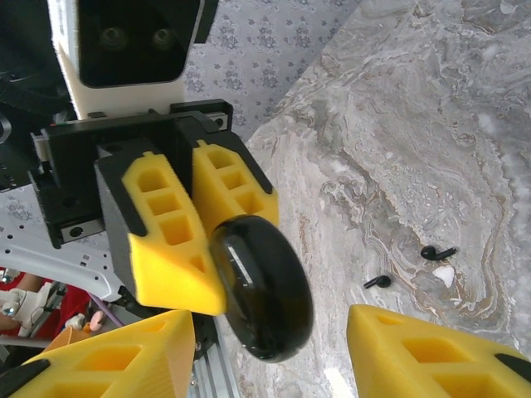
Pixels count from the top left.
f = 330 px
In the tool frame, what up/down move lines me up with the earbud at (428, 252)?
down 12.0 cm
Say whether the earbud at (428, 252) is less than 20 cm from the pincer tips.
no
